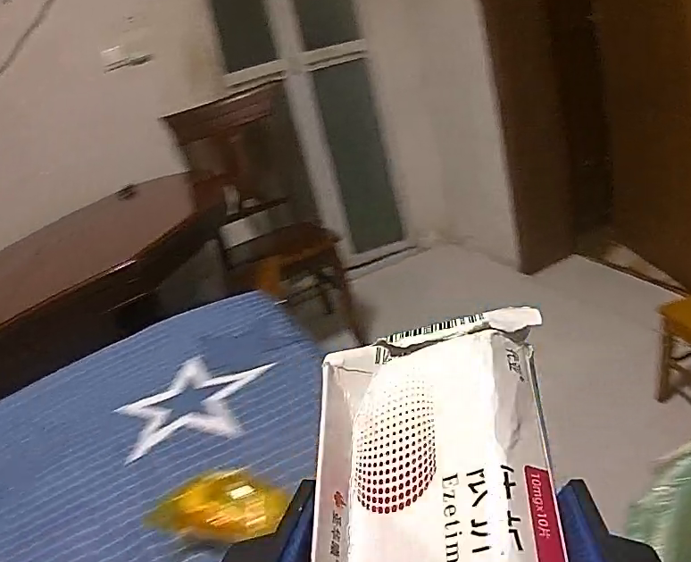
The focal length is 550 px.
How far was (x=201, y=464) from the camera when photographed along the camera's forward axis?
1.306 ft

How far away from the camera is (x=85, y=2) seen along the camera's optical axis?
1741mm

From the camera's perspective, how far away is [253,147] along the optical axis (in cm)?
200.9

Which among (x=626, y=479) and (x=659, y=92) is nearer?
(x=626, y=479)

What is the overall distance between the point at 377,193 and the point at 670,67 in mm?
1392

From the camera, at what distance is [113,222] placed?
4.627 ft

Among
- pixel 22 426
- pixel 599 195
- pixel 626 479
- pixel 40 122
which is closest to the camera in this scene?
pixel 22 426

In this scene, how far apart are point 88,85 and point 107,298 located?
130.5 centimetres

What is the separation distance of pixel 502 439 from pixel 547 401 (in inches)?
54.82

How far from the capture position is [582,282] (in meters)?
1.88

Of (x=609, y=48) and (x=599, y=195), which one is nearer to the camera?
(x=609, y=48)

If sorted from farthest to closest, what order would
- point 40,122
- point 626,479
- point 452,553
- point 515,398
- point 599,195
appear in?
point 599,195 > point 40,122 > point 626,479 > point 515,398 > point 452,553

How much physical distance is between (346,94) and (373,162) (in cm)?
33.6

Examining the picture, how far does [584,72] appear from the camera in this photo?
6.222ft

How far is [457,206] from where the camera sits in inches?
94.52

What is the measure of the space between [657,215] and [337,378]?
2001 mm

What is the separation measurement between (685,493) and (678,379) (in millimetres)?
1173

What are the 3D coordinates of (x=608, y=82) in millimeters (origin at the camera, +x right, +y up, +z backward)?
(936, 771, -1782)

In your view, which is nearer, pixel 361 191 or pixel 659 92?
pixel 659 92

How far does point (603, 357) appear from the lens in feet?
4.77

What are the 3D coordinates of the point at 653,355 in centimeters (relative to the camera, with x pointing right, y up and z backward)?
(88.3, -19.9, -139.0)

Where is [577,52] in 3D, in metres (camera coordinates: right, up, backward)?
(0.843, 0.911, -1.850)

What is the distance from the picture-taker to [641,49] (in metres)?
1.55
